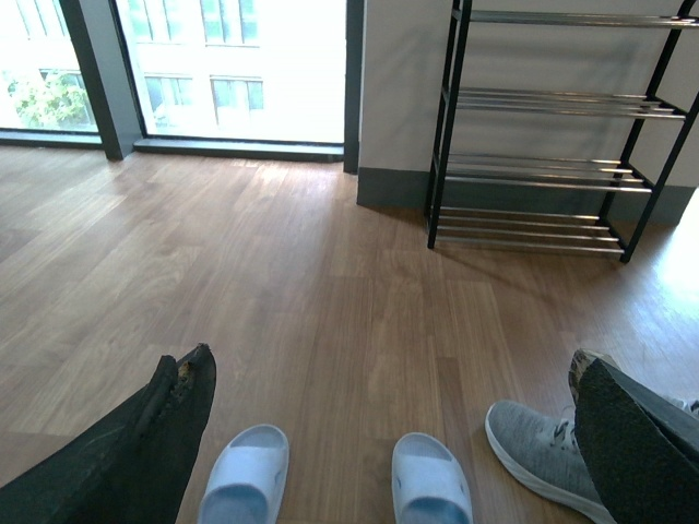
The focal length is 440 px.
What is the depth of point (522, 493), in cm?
57.5
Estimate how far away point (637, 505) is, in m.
0.075
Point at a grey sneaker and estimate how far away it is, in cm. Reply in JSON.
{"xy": [535, 447], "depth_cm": 58.5}
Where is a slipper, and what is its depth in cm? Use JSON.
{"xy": [246, 485], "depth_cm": 52.5}
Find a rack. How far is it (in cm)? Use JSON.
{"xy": [591, 234], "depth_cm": 116.6}
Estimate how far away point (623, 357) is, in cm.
77.6
